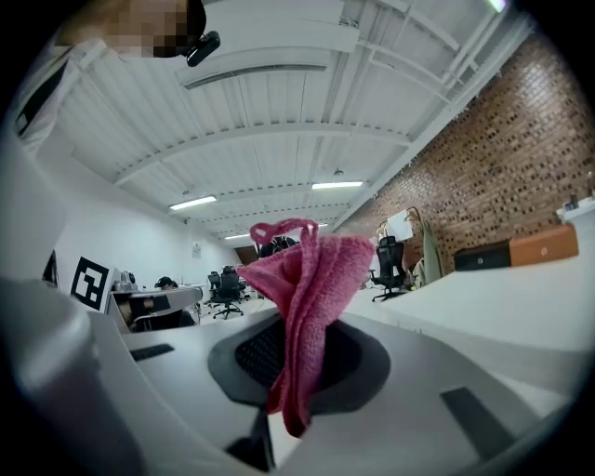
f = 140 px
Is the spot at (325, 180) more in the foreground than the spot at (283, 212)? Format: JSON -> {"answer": true}
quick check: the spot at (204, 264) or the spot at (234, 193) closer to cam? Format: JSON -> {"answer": "spot at (234, 193)"}
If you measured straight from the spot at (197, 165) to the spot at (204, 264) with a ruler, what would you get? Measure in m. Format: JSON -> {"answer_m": 3.71}
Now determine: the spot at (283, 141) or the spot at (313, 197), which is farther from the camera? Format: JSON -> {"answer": "spot at (313, 197)"}
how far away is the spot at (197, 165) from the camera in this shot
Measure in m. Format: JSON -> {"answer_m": 2.09}
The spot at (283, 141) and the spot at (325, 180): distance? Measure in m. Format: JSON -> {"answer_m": 1.69}
